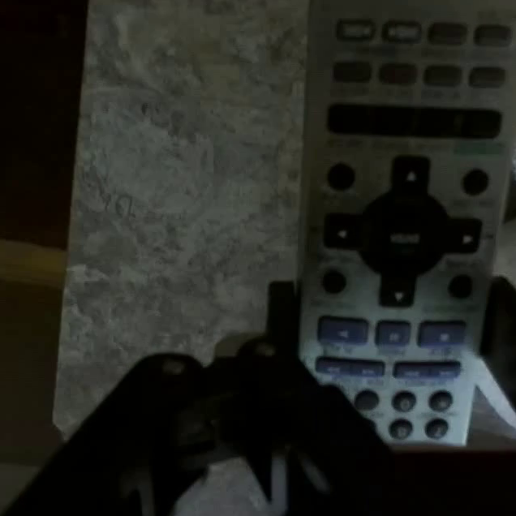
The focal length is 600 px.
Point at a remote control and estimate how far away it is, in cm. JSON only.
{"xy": [424, 3], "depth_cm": 12.4}
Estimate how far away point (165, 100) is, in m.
0.267
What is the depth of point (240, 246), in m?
0.302
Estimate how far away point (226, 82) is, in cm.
26.5
